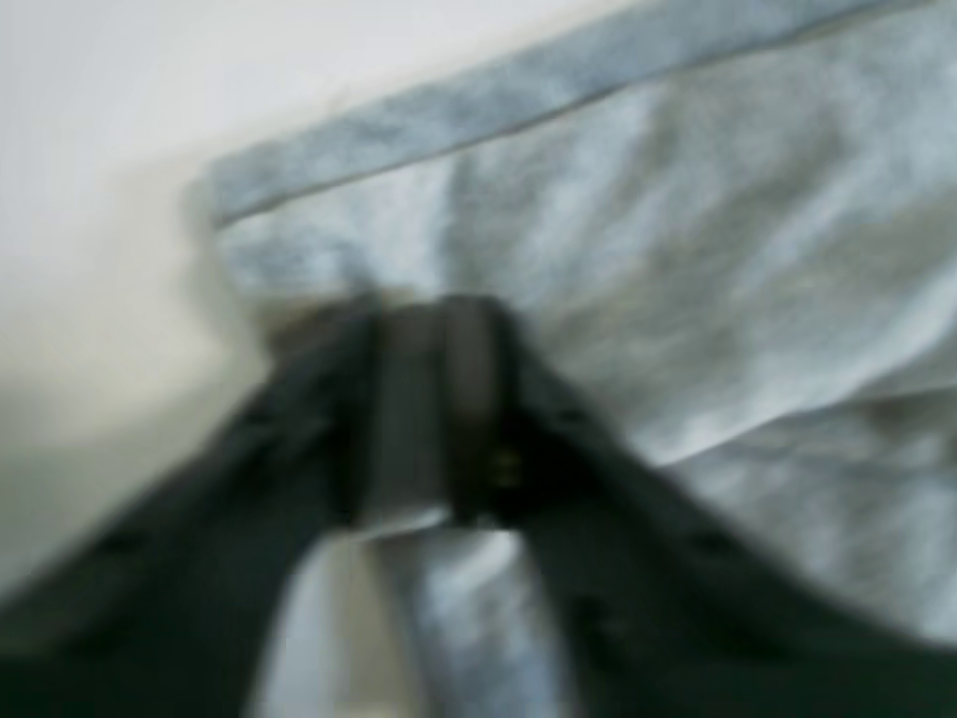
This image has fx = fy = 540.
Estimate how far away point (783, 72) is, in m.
0.118
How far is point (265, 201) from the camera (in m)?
0.129
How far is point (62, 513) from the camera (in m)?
0.147
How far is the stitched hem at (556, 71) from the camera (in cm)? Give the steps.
Actual size ≈ 1.5 cm
Endpoints: (547, 41), (568, 108)
Size in pixels = √((568 − 547)² + (108 − 41)²) = 70 px
Distance from the camera = focal length × actual size / size in pixels = 540 × 1.5 / 70 = 11.6 cm
